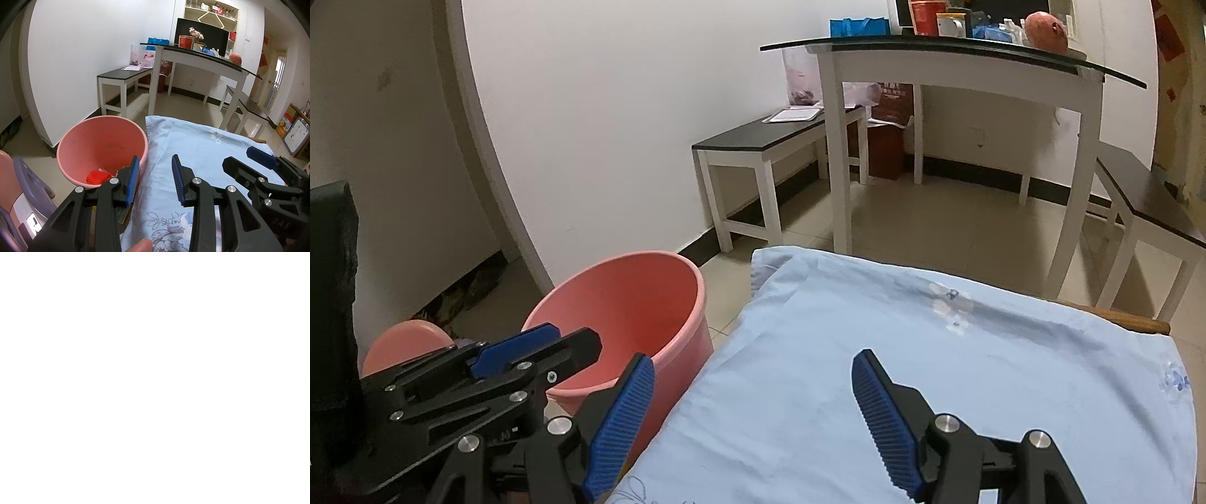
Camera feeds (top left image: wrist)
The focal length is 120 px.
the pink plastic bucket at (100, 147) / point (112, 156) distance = 5.4 centimetres
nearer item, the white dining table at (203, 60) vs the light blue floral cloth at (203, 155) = the light blue floral cloth
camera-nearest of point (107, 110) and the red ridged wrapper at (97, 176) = the red ridged wrapper at (97, 176)
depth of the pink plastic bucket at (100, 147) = 37.5 centimetres
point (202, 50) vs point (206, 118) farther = point (206, 118)
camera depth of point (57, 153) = 19.5 centimetres
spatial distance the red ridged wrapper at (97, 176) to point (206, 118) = 147.2 centimetres
